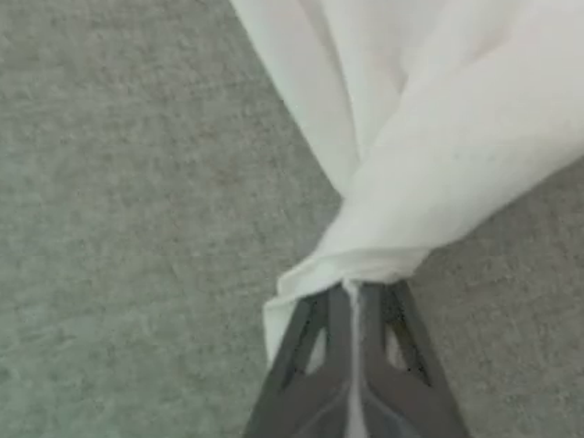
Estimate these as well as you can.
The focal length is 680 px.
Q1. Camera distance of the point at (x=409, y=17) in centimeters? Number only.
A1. 9.8

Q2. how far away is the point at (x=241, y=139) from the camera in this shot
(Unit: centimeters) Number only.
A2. 10.2

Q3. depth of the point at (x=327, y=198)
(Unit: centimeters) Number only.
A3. 10.4

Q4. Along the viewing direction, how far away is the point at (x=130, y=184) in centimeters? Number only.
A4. 10.0

